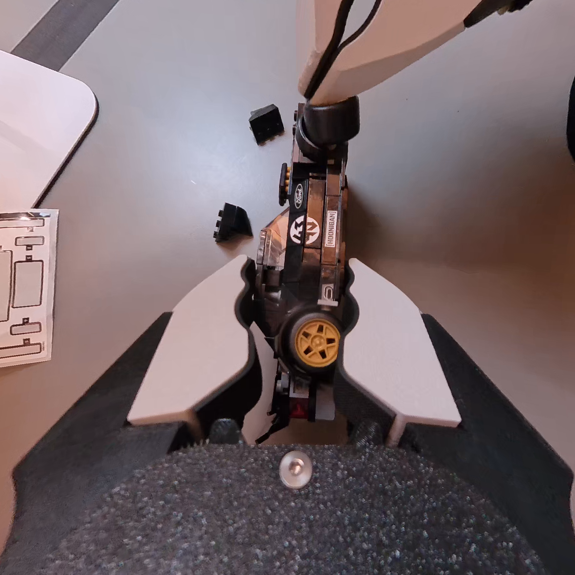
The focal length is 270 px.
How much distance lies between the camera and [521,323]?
17.3cm

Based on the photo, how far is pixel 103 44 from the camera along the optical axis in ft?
0.77

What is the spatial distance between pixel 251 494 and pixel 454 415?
0.05 metres

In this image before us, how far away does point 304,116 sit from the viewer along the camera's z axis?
0.12 metres

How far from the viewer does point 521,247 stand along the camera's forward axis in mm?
182

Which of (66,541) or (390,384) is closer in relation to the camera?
(66,541)

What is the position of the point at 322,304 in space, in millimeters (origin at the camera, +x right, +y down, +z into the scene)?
(15, 7, 108)

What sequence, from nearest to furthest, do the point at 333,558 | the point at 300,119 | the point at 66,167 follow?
1. the point at 333,558
2. the point at 300,119
3. the point at 66,167

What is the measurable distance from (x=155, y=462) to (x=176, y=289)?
150 millimetres

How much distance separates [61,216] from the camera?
20.8cm

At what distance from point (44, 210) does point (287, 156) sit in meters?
0.18

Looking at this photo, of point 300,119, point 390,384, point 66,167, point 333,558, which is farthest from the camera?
point 66,167

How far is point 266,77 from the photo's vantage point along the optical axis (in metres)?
0.22

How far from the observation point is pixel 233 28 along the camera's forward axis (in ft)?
0.75

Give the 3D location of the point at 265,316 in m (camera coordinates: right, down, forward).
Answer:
(-0.009, 0.012, 0.121)

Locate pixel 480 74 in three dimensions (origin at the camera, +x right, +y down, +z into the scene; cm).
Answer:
(15.6, -17.2, 20.7)

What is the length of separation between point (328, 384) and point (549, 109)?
0.27m

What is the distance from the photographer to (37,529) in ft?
0.16

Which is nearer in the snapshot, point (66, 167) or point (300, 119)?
point (300, 119)

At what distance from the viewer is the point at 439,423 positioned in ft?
0.20

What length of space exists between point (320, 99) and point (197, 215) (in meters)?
0.12

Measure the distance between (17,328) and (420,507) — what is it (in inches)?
9.60

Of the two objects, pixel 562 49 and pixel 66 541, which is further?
pixel 562 49
